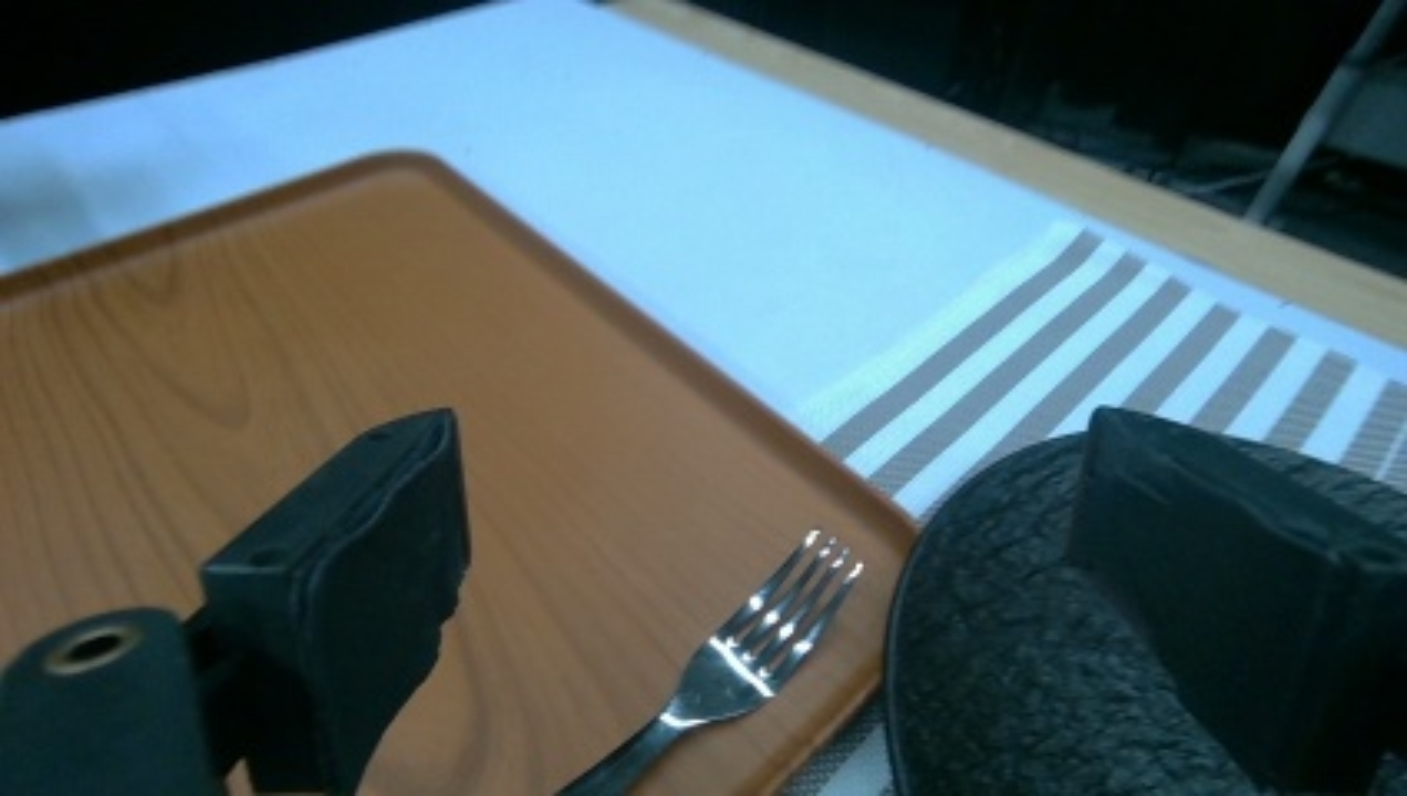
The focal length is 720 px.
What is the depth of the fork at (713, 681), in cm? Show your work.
Actual span: about 2.0 cm
Opposite edges: (691, 660), (744, 711)
Span in the image = sqrt((744 - 691)^2 + (711 - 660)^2) = 74 px
Distance from the camera = focal length * actual span / span in the image = 720 * 2.0 / 74 = 19.5 cm
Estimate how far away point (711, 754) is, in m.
0.191
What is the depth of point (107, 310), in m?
0.323
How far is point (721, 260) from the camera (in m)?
0.354
